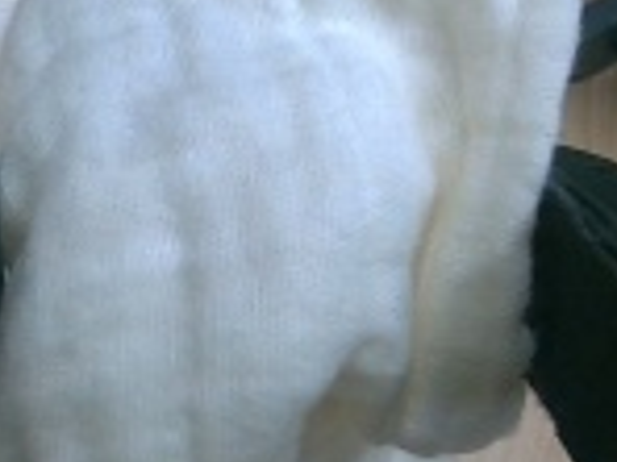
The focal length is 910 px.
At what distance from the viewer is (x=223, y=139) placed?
86 mm

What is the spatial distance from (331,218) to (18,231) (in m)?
0.035

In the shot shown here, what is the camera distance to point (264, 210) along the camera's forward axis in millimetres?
84

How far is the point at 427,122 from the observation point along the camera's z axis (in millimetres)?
90

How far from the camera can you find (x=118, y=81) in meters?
0.091

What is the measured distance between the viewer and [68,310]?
86mm

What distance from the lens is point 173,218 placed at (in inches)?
3.38

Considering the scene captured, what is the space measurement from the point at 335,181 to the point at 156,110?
0.76 inches

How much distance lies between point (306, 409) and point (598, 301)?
28mm

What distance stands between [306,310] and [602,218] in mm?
28

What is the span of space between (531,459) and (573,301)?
4.24 inches

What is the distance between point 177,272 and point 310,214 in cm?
1.4

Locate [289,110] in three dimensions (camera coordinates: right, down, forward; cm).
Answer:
(-0.2, -1.1, 8.6)

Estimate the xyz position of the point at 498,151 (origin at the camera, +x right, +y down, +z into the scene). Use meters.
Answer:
(0.018, -0.008, 0.091)

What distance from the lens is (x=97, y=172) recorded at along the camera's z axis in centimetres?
8.8

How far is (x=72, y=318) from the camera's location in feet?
0.282

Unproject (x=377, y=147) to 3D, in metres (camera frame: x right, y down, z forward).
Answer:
(0.006, -0.008, 0.087)

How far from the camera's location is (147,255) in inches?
3.38
